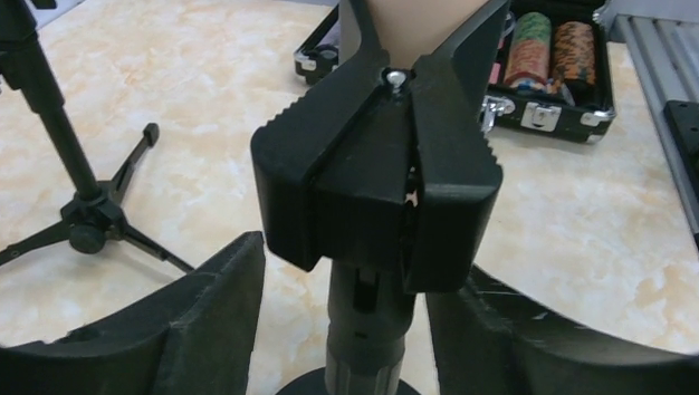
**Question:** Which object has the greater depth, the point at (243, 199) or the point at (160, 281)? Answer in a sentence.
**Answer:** The point at (243, 199) sits farther back.

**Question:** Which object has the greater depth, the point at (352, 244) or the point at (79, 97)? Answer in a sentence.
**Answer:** The point at (79, 97) sits farther back.

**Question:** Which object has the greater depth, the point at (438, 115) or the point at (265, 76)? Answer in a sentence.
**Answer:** The point at (265, 76) sits farther back.

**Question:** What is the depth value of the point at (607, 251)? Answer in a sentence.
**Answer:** I'd estimate 35.4 centimetres.

